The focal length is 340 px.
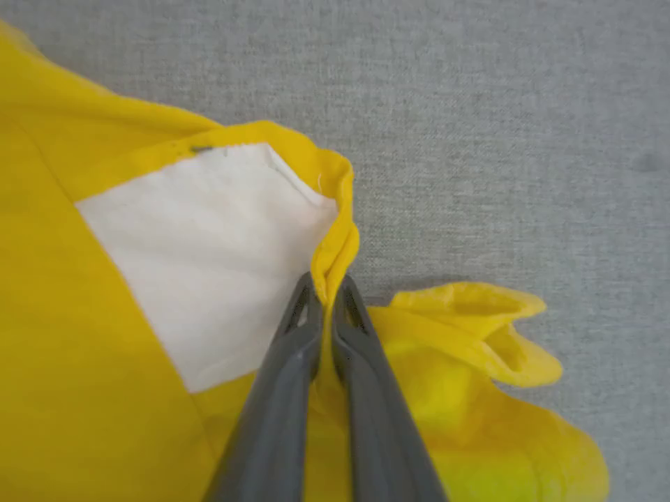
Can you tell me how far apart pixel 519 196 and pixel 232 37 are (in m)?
0.108

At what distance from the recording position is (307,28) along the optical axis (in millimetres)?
110

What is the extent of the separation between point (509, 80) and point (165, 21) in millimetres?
116

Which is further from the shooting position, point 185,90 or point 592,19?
point 592,19

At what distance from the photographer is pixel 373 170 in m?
0.112

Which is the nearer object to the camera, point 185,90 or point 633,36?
point 185,90

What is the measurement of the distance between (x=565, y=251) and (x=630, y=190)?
0.112 feet

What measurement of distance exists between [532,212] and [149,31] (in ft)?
0.456

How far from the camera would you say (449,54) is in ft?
0.382

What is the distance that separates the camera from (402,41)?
0.374ft

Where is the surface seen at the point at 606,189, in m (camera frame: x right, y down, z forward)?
(0.096, -0.022, 0.125)

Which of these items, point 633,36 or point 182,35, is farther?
point 633,36

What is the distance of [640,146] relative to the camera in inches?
5.02

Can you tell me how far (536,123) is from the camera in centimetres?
12.1

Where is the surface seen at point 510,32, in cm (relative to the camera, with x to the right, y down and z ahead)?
(6.0, -7.5, 11.9)

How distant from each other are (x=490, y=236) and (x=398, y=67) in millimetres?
64

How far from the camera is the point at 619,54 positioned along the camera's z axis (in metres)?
0.127

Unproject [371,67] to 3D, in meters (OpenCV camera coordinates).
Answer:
(0.012, -0.060, 0.113)

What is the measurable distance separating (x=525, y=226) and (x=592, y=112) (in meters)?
0.049

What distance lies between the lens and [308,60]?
110 millimetres

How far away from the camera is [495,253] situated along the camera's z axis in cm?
11.7
